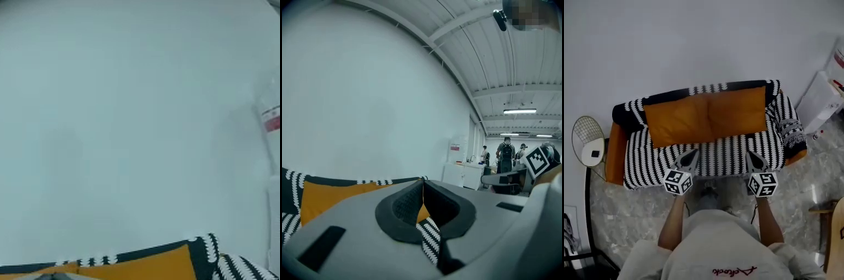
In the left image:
Need depth of the point at [12, 136] from the camera. Use metres.
Answer:
About 0.747 m.
Along the viewing direction, how far away is the point at [28, 45], in metres?
Answer:
About 0.923 m.
What distance is the point at [150, 197] from the camera at, in metres?
Answer:
About 0.820 m.
Please identify which of the point at [42, 136] and the point at [89, 57] is nearest the camera.
Answer:
The point at [42, 136].
Figure out the depth difference between the point at [175, 96] and the closer point at [35, 238]
Use metres.
Answer:
About 0.350 m.
Give me the direct distance from the point at [12, 136] to the point at [150, 197]. Use metres.
Answer:
About 0.797 m.
